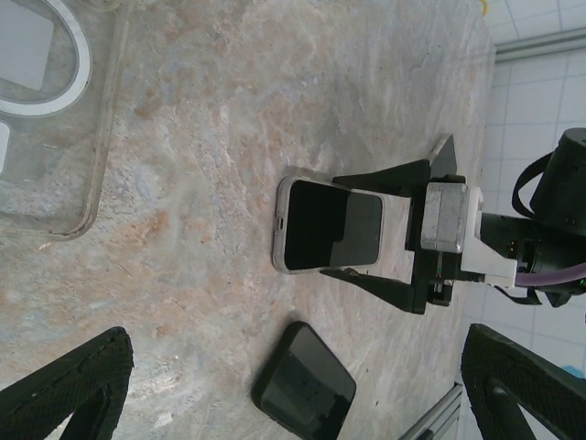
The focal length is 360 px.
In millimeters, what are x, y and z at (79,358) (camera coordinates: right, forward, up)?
(-45, 74, -29)

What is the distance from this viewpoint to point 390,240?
0.427 m

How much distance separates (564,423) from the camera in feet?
0.200

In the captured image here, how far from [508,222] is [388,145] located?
0.166 meters

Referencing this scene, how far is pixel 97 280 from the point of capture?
17.6 cm

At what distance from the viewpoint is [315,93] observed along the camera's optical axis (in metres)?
0.292

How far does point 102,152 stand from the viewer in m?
0.171

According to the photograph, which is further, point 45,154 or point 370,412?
point 370,412

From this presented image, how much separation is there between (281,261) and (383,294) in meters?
0.083

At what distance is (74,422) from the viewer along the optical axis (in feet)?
0.265

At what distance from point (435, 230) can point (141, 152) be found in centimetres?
18.1

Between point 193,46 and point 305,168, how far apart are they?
0.124 m

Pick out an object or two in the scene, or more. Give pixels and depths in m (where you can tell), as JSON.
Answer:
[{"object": "cased phone", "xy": [330, 225], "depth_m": 0.307}, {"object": "white ring", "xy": [46, 110]}, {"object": "black phone", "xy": [304, 393], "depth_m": 0.305}]

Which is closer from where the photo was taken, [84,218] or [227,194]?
[84,218]

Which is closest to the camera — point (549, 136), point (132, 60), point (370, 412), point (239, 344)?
point (132, 60)

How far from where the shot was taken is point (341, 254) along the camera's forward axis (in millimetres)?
325

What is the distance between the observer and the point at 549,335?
0.698 m

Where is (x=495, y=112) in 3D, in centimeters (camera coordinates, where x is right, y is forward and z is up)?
(45.2, 78.9, 24.2)
